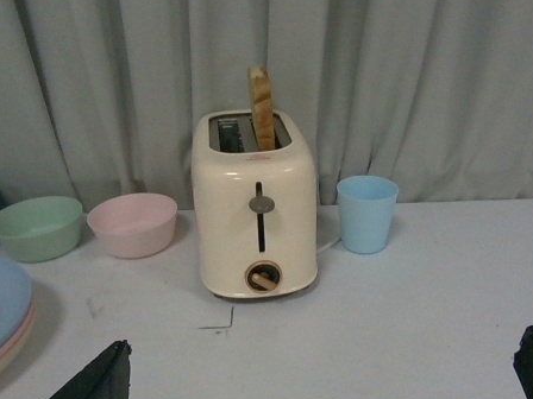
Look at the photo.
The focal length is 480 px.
Q: Which side of the blue cup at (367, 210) would you tap to send it away from the middle of the picture, left or right?
A: Left.
Q: If a tool sweeps the blue cup leftward in the camera image, does the blue cup get closer to the toaster?
A: Yes.
Q: Is the blue cup less likely than the toaster to fit entirely within the robot hand?
A: No.
Q: If you moved each item into the custom-cut foam slot meant for the other, which would refuse to go in, the blue cup or the toaster?
A: The toaster.
